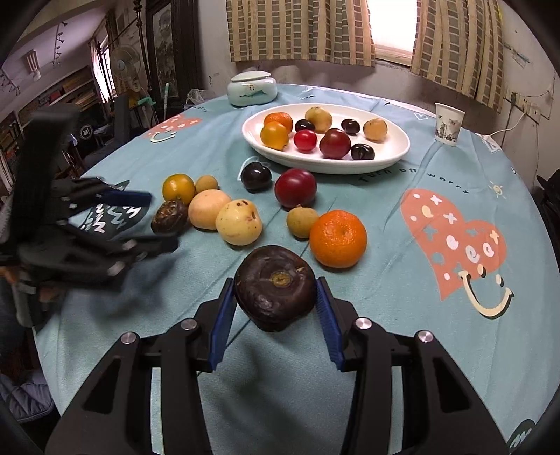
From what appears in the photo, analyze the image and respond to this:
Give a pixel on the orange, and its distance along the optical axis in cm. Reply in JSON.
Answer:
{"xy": [338, 239], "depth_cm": 14.7}

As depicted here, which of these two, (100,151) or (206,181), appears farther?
(100,151)

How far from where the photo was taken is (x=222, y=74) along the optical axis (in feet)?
4.12

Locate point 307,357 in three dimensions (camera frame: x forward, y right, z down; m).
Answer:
(0.119, 0.020, 0.082)

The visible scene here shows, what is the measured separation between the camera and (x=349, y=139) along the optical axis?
0.24 m

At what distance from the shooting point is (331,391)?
101mm

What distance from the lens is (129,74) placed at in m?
1.31

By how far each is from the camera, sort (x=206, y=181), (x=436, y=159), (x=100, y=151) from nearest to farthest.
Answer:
1. (x=206, y=181)
2. (x=436, y=159)
3. (x=100, y=151)

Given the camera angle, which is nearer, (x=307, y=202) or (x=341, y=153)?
(x=307, y=202)

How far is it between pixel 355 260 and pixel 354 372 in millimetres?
81

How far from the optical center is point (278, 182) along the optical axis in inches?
7.93

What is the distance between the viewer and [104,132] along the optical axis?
2.33 meters

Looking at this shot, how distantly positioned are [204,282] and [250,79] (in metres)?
0.50

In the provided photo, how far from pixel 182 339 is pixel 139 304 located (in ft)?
0.39

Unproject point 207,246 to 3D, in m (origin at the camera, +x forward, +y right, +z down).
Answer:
(0.188, -0.063, 0.016)

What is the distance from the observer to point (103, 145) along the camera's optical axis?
8.008 ft

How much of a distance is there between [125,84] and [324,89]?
2.32 meters

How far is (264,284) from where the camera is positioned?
107 mm
